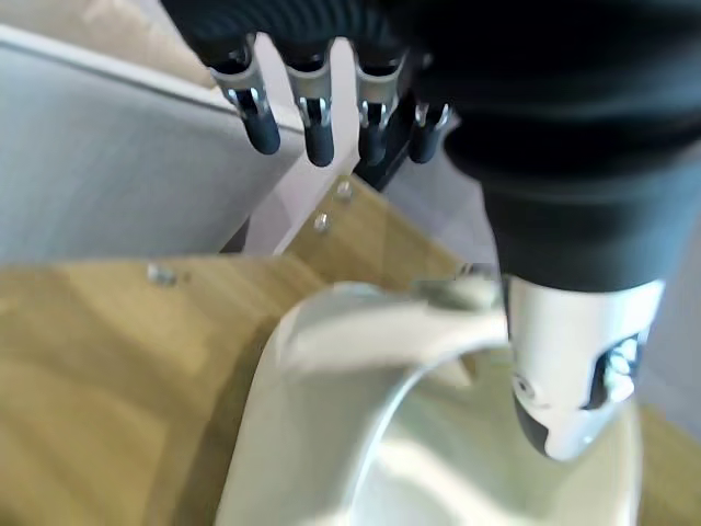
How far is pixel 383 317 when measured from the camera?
0.485ft

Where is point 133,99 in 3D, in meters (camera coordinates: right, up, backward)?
(-0.335, 0.273, -0.511)

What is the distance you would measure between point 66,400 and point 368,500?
0.453 feet

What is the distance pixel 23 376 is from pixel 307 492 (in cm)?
12.1

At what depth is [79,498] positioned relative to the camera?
0.117m

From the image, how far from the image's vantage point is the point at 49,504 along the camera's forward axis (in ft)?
0.362

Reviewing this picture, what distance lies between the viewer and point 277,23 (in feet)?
0.237

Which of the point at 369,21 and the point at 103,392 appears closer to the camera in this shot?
the point at 369,21

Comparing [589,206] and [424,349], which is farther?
[424,349]

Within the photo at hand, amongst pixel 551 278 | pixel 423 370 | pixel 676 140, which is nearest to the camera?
pixel 676 140

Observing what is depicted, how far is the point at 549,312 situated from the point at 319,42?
0.085m

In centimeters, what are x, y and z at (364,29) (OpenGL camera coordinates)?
(0.1, 5.1, -6.9)

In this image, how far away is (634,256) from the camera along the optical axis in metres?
0.064

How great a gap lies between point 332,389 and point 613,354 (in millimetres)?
90

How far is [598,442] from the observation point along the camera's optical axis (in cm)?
18.8

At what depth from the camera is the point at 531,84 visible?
51mm

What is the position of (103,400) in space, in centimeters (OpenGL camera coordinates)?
(-10.8, -5.0, -14.5)

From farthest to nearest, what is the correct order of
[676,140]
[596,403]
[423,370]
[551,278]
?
[423,370] > [596,403] > [551,278] > [676,140]

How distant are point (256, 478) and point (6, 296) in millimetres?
138

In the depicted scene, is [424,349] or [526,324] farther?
[424,349]

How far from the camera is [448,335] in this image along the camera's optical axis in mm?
133

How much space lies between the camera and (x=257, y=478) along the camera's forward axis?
0.128 metres

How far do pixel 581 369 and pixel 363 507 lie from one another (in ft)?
0.402
